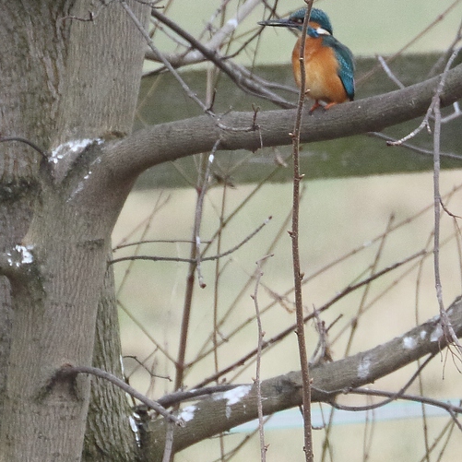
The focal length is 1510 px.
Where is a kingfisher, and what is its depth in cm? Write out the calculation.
Location: (320, 59)
Edge pixels: (298, 9), (340, 103)
Size in the image = √((340 − 298)² + (103 − 9)²) = 103 px
True size ≈ 11.4 cm
Depth = focal length × true size ÷ size in the image = 1510 × 11.4 ÷ 103 = 167.1 cm
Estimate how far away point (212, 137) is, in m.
1.28
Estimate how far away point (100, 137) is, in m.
1.35
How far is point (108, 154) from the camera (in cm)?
133.2
